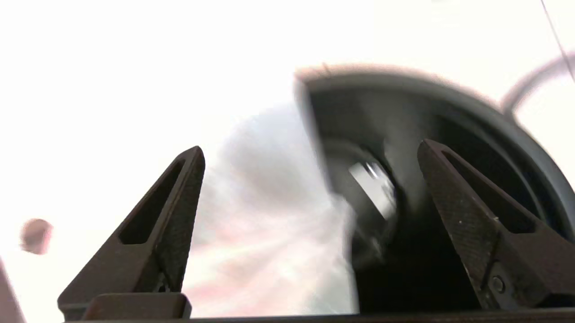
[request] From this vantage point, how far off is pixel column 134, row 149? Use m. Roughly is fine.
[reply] 0.43 m.
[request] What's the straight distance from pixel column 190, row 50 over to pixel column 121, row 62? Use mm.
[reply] 105 mm.
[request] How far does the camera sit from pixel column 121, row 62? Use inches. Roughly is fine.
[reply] 17 in.
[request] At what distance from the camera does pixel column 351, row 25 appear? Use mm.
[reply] 400 mm.
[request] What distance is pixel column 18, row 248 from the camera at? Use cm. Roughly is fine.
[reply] 46 cm.
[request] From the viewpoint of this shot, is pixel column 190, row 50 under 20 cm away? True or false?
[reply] False.
